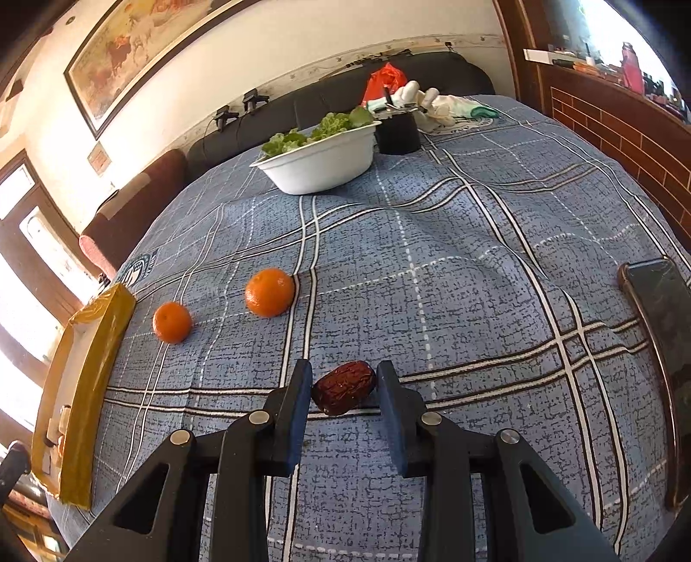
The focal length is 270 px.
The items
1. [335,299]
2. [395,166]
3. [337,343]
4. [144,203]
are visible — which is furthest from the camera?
[144,203]

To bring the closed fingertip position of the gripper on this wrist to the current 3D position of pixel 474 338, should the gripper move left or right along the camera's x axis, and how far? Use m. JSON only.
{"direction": "right", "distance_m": 0.067}

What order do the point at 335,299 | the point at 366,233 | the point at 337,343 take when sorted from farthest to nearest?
1. the point at 366,233
2. the point at 335,299
3. the point at 337,343

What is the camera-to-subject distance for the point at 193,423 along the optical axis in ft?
0.485

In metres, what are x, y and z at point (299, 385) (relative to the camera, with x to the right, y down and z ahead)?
(-0.016, 0.034, 0.099)

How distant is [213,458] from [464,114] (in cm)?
46.3

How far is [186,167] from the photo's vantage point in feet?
4.689

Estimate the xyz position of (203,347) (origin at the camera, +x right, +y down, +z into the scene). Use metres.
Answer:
(-0.110, 0.039, 0.190)

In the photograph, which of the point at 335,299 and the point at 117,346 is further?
the point at 117,346

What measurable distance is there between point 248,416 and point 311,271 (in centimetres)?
13.3

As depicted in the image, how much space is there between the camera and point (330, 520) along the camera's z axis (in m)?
0.090

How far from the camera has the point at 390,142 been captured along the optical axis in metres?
0.275

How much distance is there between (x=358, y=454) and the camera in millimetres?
109

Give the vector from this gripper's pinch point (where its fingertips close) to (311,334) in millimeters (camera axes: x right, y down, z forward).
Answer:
(-20, -14, 32)

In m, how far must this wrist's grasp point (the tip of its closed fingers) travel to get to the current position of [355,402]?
0.019

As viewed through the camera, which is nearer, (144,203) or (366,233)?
(366,233)

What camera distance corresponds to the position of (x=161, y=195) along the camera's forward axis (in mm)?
1291

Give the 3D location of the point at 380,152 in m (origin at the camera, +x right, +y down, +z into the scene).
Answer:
(0.049, -0.181, 0.291)

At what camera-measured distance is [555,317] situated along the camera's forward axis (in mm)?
102

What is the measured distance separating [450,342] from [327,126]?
268mm

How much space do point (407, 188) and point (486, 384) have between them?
0.179 m

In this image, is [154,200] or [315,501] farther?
[154,200]

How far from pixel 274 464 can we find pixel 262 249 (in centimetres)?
21.6

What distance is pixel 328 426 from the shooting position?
0.403ft

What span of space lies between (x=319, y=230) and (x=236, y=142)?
4.716 ft

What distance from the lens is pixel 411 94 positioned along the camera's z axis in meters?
0.253

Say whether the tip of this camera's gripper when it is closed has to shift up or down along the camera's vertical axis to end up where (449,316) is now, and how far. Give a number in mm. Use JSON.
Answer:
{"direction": "up", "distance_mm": 27}
